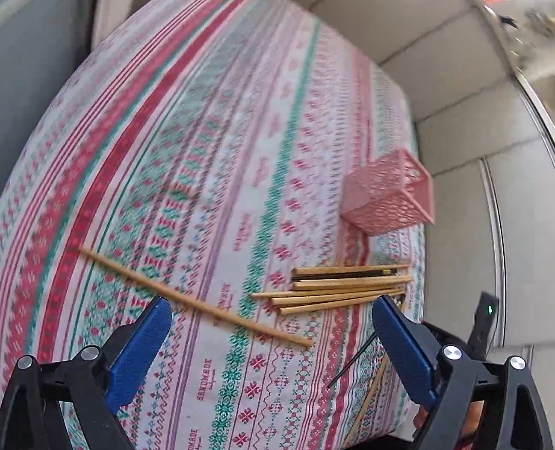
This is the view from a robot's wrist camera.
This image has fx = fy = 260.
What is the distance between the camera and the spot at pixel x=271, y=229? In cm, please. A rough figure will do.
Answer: 28 centimeters.
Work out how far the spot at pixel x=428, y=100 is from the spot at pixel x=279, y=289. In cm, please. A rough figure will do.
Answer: 131 centimeters.
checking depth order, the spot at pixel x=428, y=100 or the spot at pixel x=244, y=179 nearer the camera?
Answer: The spot at pixel x=244, y=179.
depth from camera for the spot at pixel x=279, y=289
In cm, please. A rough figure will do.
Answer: 27 centimeters.
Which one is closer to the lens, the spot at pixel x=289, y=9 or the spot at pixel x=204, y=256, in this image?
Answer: The spot at pixel x=204, y=256.
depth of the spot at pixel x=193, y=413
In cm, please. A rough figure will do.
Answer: 19 centimeters.
